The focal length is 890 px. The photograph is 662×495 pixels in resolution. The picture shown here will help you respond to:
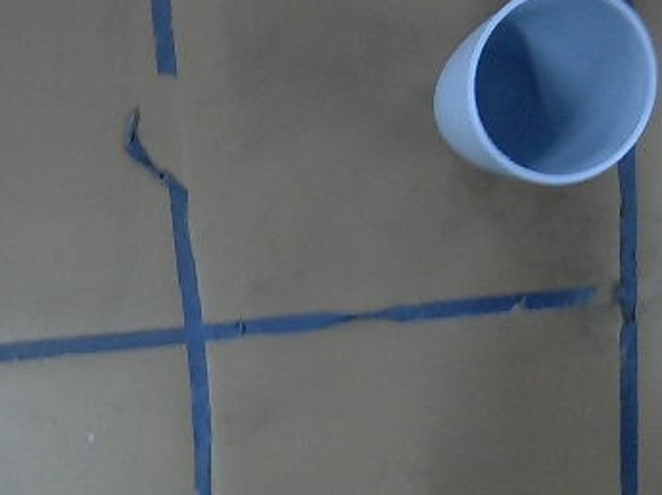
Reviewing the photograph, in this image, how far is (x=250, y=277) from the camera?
18.51 inches

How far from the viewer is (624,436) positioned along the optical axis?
1.657 feet

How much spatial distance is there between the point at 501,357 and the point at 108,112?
0.247m

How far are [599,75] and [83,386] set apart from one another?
11.72 inches

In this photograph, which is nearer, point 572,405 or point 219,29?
point 219,29

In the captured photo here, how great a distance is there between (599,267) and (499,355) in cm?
7.1

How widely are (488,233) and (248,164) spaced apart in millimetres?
133

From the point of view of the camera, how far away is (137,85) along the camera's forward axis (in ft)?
1.488

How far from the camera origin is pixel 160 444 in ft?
1.550

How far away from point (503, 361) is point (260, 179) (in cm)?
16.6

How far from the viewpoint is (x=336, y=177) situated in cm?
47.1

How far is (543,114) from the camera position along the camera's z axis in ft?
1.551

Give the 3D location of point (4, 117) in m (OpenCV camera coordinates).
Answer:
(-0.167, -0.067, 0.446)

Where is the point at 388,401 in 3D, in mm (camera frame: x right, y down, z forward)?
(31, 85, 486)

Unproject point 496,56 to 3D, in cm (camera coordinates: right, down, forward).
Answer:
(8.3, -9.7, 47.3)

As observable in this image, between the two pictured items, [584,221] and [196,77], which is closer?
[196,77]

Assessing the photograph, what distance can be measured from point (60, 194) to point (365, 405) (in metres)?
0.199

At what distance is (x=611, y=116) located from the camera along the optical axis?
1.340 feet

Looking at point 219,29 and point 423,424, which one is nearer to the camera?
point 219,29

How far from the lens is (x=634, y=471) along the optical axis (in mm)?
508

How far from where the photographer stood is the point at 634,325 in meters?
0.499
